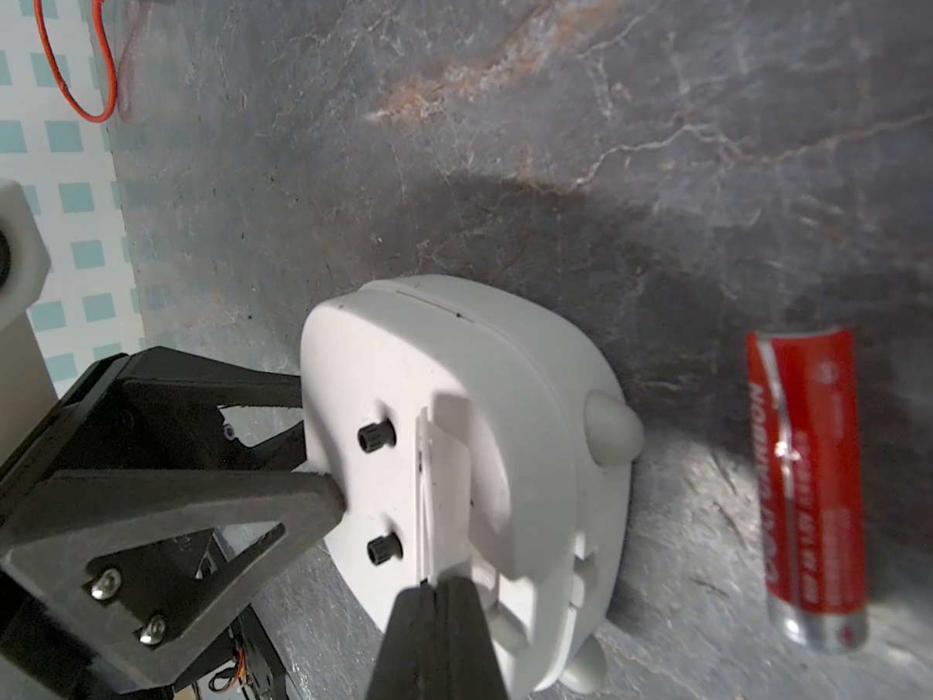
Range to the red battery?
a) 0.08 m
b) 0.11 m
a) 0.08 m
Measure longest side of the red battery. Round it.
0.05 m
